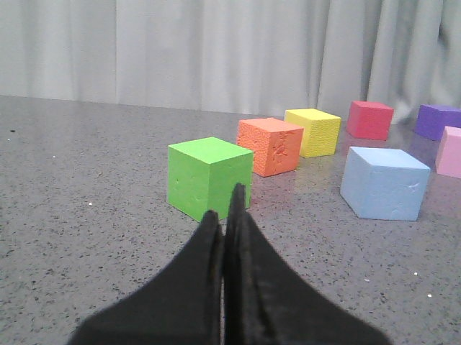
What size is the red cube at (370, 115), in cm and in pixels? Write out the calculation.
Physical size ≈ 6.8 cm
Endpoints: (366, 138), (373, 102)
Apparent size = √((373 − 366)² + (138 − 102)²) = 37 px
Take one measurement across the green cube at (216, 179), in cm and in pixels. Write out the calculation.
Physical size ≈ 8.1 cm
Endpoints: (168, 179), (251, 179)
Apparent size = 251 − 168 = 83 px
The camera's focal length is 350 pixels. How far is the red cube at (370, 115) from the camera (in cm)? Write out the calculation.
Depth = focal length × physical size / apparent size = 350 × 6.8 / 37 = 64.3 cm
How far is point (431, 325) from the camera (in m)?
0.229
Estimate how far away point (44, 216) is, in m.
0.314
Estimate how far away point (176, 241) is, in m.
0.295
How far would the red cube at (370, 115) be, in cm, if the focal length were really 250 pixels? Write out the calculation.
Depth = focal length × physical size / apparent size = 250 × 6.8 / 37 = 45.9 cm
